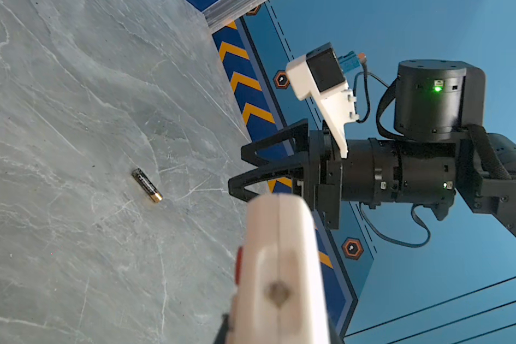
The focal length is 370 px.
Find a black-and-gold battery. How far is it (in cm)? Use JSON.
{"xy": [138, 173], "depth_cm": 41.3}
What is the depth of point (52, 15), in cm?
40.3
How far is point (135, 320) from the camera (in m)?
0.335
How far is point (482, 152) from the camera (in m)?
0.321
